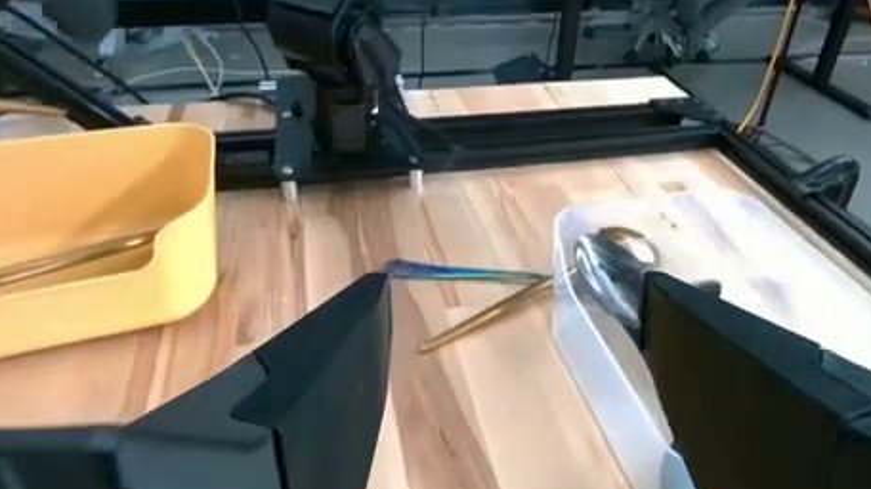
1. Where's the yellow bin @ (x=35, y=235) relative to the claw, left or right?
left
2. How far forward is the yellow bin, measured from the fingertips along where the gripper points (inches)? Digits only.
11.4
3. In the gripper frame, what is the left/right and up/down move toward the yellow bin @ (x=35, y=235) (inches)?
left: 12.2, then down: 4.9
